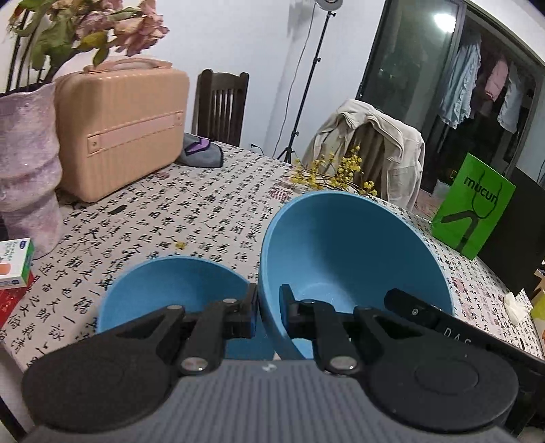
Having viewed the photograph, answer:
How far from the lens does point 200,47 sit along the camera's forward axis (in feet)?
2.34

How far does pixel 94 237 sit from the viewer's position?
343 millimetres

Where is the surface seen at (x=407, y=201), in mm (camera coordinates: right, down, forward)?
(758, -142, 1269)

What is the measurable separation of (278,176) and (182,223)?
0.34m

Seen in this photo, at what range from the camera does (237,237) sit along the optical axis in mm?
440

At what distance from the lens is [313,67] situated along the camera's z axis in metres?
1.51

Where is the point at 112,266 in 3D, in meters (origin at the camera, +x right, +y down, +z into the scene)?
(-0.226, 0.056, 0.312)

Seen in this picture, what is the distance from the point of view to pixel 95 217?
0.38 meters

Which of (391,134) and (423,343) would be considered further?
(391,134)

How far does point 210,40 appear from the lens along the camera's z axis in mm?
744

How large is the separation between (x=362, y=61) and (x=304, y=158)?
40.56 inches

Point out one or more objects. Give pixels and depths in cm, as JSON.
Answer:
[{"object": "table", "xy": [211, 211], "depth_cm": 48.3}, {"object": "peach case", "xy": [119, 129], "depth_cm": 37.3}, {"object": "smaller blue bowl", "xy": [170, 290], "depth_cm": 24.9}]

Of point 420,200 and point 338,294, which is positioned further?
point 420,200

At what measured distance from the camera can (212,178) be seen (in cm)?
59.6

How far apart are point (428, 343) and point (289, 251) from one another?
0.13 m

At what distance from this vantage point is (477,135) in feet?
8.13

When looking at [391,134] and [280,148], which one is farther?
[280,148]

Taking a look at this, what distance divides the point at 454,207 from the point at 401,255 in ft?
1.95
